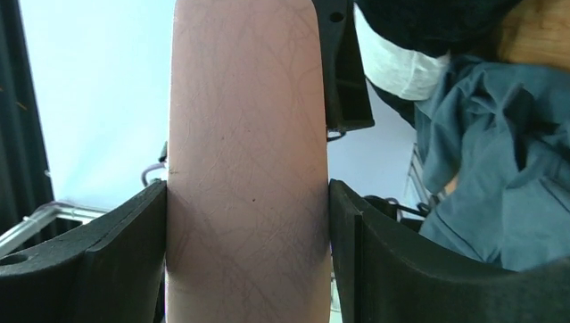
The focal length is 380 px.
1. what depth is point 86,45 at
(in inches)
33.8 in
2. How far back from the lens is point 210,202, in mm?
122 mm
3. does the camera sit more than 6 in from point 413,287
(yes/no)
no
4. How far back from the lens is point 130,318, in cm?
10.2 cm
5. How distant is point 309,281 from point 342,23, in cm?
14.0 cm
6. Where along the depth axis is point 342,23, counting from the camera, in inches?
8.1 in
